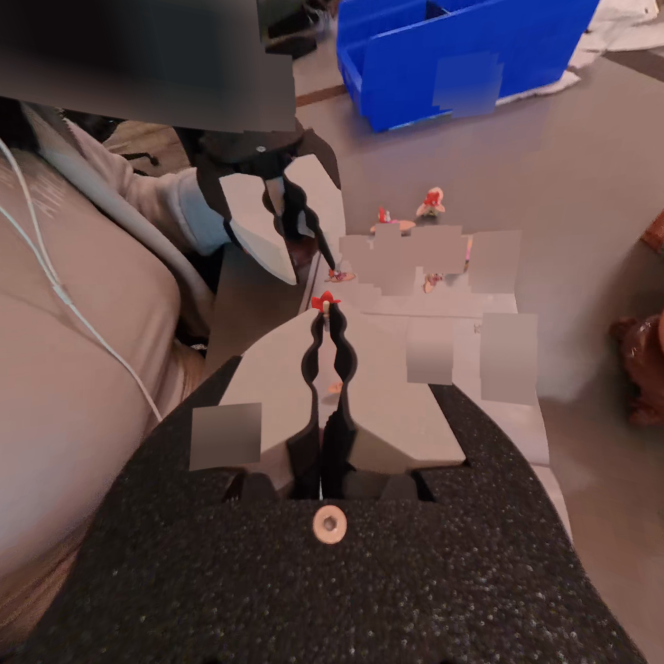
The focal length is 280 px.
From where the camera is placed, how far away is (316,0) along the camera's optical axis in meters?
0.752

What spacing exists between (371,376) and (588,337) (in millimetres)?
198

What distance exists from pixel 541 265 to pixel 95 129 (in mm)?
2605

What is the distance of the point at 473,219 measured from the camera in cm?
27.8

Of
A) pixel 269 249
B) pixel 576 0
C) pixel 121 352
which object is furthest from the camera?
pixel 576 0

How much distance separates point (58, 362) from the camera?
0.486 ft

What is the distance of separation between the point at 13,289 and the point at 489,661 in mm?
226

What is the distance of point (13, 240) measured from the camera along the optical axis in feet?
0.511

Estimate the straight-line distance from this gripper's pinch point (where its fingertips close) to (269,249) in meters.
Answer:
0.053

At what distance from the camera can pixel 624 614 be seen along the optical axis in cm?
12.4

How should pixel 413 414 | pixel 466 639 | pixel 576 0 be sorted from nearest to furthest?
pixel 466 639
pixel 413 414
pixel 576 0

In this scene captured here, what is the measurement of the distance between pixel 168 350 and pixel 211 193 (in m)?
0.133

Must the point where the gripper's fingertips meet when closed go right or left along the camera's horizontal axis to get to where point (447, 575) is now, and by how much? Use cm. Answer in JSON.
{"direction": "right", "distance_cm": 1.9}

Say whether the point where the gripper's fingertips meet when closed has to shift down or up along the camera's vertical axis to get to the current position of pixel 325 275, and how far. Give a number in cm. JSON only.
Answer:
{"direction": "up", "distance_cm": 4.5}

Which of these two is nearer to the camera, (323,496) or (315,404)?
(315,404)

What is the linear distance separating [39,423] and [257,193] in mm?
168

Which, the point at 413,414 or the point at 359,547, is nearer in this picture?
the point at 359,547

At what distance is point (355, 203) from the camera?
13.01 inches

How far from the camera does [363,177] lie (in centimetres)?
35.6

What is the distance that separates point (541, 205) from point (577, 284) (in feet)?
0.336

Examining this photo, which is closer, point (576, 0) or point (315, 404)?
point (315, 404)

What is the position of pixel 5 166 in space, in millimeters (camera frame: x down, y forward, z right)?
(-100, 169, -198)

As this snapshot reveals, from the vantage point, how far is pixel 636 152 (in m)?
0.287

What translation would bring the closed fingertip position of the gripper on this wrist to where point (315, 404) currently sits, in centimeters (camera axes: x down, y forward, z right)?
(3.0, -6.6, -0.3)

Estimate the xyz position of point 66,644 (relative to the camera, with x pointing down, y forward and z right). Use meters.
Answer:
(0.042, 0.037, -0.036)

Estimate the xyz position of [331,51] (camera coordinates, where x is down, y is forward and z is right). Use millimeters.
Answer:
(-647, 643, 0)

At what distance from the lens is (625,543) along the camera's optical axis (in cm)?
13.6
